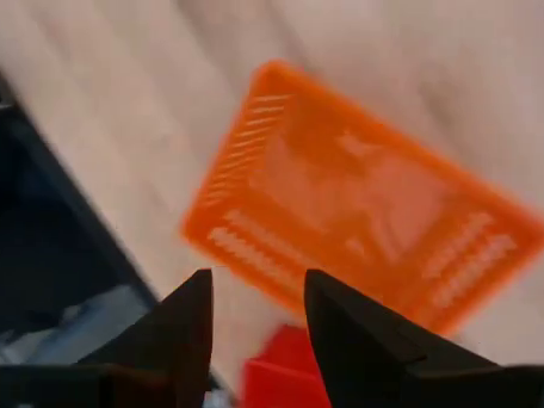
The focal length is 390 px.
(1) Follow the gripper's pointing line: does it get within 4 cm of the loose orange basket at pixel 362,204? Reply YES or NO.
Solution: NO
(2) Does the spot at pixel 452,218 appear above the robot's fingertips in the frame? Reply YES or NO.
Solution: YES
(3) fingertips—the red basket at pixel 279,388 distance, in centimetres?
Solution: 17.7
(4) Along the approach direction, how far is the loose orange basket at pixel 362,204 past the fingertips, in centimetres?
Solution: 13.3
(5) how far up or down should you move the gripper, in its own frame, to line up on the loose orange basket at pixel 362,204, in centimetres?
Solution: down by 2.1
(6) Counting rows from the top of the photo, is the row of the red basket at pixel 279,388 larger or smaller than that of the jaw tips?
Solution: larger
